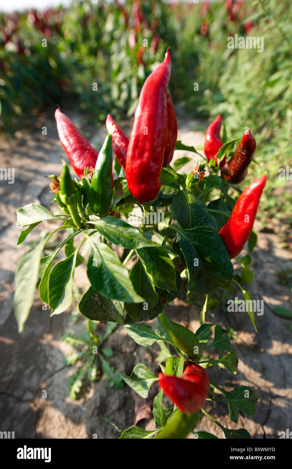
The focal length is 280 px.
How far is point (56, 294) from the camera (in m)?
0.229
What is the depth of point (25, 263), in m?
0.211
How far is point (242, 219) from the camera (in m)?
0.264
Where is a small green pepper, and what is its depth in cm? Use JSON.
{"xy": [103, 181], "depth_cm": 22.7}
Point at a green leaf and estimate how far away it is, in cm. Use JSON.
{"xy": [26, 282], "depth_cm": 20.2}
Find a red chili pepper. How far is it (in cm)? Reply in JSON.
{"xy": [149, 136], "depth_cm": 23.1}
